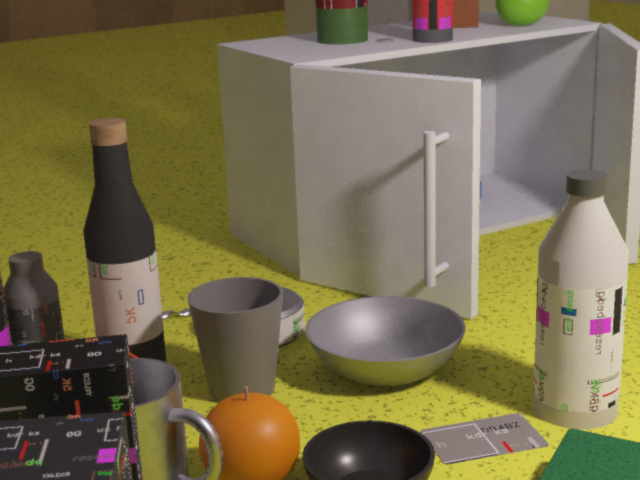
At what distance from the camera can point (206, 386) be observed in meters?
0.90

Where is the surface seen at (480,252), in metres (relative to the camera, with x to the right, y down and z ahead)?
(0.187, 0.015, 1.191)

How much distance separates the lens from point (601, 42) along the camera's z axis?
1.24 metres

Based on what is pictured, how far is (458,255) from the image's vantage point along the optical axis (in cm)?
99.1

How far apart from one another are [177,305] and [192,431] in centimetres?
27.0

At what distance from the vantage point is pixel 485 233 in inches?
49.29

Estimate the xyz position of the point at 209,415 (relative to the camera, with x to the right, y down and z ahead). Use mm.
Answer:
(-79, 125, 729)

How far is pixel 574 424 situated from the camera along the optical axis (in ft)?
2.63

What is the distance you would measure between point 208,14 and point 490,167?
2.16 meters

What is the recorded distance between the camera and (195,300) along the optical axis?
2.851 feet

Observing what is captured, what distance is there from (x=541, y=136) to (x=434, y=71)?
0.554ft

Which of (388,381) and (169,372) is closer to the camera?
(169,372)

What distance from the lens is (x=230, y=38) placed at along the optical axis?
9.759ft

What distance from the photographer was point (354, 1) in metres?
1.16

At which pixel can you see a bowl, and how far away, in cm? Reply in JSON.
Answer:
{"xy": [385, 338], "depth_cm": 95.3}

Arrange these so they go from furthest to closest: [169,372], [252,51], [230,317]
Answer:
[252,51] > [230,317] > [169,372]

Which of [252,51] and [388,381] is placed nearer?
[388,381]

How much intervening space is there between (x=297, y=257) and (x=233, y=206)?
162 mm
